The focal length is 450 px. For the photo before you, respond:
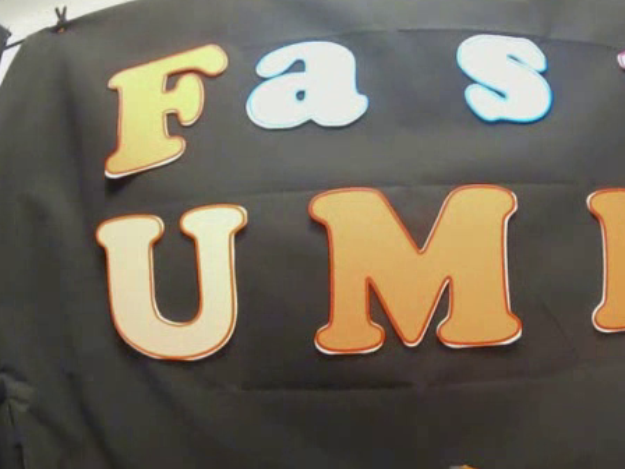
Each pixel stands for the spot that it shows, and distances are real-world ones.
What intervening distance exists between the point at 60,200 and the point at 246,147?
1.493ft

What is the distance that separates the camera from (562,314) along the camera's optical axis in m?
0.711

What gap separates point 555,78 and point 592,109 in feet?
0.356

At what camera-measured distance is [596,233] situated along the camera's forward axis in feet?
2.412

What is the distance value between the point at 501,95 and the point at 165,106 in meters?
0.711

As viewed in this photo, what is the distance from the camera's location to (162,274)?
2.760 feet

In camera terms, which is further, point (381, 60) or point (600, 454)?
point (381, 60)

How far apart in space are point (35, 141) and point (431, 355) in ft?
3.477

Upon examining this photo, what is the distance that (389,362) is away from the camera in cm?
73.9

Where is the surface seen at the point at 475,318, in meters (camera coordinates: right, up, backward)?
(0.282, -0.164, -0.733)

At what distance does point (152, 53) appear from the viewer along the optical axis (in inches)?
38.38

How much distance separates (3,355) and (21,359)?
57mm

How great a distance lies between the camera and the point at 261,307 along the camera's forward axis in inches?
31.25

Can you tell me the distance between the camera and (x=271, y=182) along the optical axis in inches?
33.39

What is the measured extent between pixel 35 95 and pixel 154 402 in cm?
93.6

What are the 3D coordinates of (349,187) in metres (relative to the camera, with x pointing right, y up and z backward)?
(0.066, 0.099, -0.818)

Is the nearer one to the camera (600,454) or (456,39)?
(600,454)

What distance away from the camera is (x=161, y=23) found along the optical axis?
1.001 m

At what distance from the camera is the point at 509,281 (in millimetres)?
740

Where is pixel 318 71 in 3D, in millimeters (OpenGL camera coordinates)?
(8, 395, -891)
